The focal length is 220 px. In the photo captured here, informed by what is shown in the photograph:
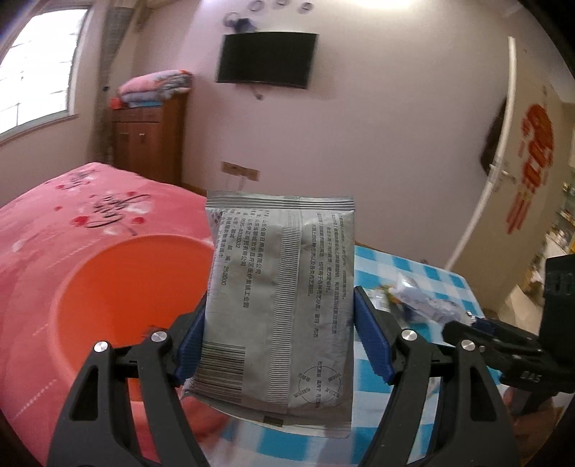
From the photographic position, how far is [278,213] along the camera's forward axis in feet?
0.41

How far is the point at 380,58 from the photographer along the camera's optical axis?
38.07 inches

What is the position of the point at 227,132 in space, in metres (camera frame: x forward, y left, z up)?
(1.586, 0.455, 0.817)

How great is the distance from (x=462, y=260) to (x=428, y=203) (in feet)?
1.60

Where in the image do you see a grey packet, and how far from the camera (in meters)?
(279, 291), 0.102 meters

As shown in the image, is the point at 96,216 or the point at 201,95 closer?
the point at 96,216

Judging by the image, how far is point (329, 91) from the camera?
3.951ft

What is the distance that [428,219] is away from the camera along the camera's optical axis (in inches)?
53.39

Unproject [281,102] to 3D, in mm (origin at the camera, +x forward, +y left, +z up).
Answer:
(1345, 17, 924)

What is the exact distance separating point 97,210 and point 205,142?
4.215 feet

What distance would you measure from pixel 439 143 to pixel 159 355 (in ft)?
5.29

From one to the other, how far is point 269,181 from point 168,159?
94.4cm

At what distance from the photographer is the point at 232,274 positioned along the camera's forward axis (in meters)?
0.10

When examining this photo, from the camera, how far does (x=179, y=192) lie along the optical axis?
32.69 inches

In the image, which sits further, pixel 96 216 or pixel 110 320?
pixel 96 216

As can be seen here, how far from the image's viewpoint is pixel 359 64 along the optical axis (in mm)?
1038

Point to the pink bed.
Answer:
[54, 216]

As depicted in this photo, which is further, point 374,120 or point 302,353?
point 374,120

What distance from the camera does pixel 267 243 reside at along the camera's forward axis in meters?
0.11
